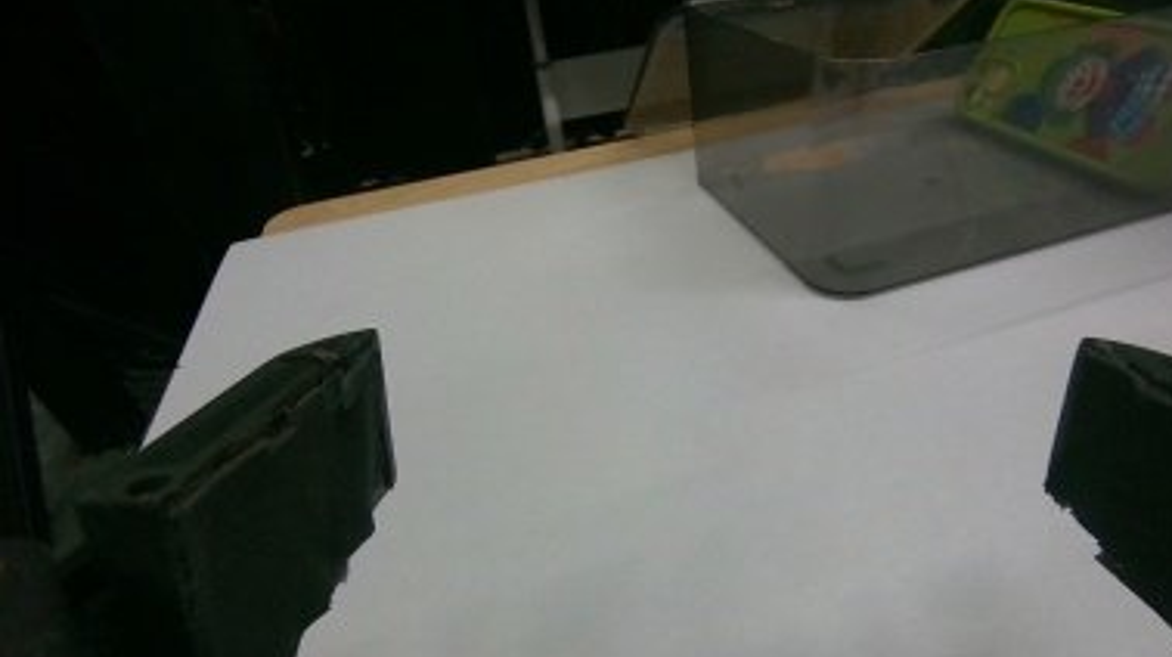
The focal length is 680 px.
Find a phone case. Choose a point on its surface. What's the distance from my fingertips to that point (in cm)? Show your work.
Where the fingertips would meet: at (714, 380), depth ≈ 11.4 cm
Phone case: at (1111, 88), depth ≈ 27.0 cm
Ahead = object depth − fingertip depth = 27.0 − 11.4 = 15.6 cm
Right of the fingertips ≈ 17.4 cm
Down from the fingertips ≈ -10.7 cm
Straight-line distance = √(ahead² + right² + down²) = √(15.6² + 17.4² + (-10.7)²) = 25.7 cm
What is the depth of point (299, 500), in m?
0.068
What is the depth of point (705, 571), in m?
0.186
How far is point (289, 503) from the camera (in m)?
0.066
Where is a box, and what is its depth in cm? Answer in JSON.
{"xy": [959, 110], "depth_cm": 25.1}
